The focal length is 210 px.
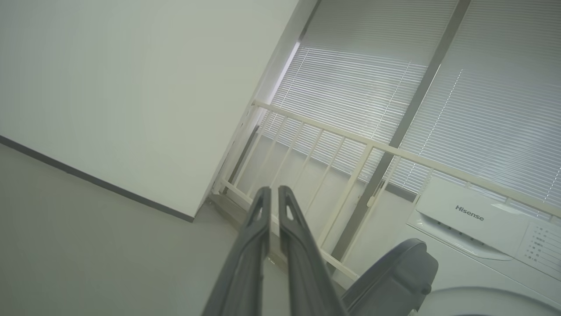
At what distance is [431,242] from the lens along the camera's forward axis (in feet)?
1.585

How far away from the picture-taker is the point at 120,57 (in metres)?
1.318

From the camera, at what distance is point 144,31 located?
1324mm

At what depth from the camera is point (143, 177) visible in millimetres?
1478

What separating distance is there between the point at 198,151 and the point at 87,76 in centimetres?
82.7

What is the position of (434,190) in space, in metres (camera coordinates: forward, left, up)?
(0.501, -0.362, -0.048)

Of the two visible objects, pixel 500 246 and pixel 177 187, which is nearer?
pixel 500 246

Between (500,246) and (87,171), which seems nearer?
(500,246)

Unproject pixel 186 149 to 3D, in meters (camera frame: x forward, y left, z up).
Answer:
(1.525, 0.688, 0.147)

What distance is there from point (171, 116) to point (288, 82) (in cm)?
113.2

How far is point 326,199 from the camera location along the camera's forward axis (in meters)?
1.545

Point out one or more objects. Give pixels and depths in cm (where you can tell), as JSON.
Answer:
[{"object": "white railing", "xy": [353, 135]}, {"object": "white wall", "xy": [131, 87], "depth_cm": 136.4}]

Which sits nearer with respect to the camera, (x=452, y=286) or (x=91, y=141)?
(x=452, y=286)

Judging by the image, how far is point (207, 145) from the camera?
5.116ft

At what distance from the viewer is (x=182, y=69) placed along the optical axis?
4.660 feet

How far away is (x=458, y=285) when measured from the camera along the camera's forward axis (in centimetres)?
43.5

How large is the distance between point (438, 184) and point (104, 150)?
5.927 feet

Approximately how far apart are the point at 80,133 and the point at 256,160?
1277mm
